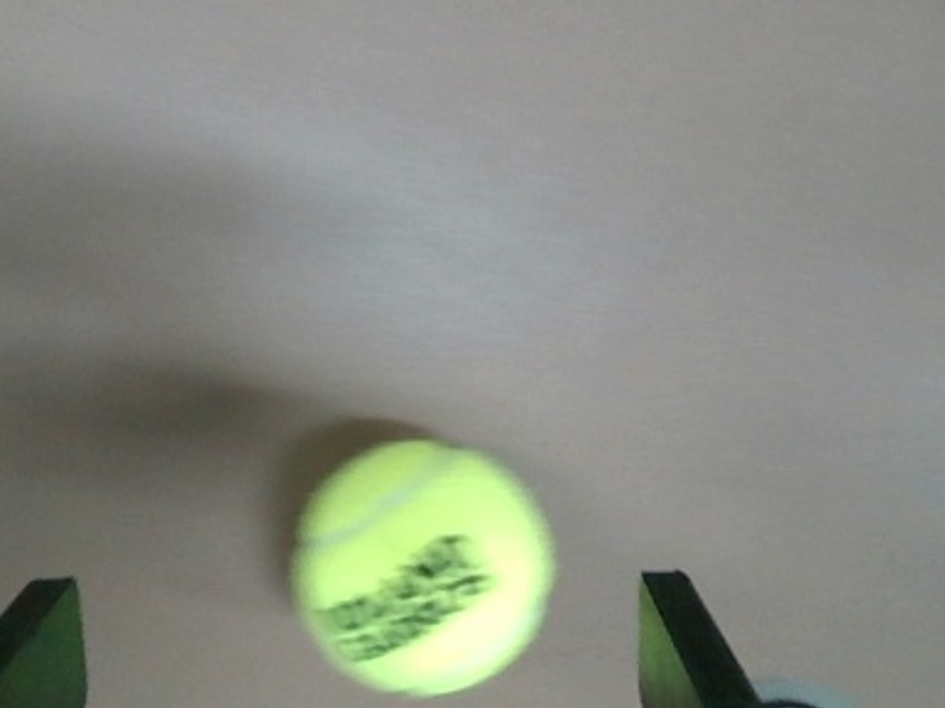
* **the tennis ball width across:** 0.071 metres
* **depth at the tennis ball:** 0.239 metres
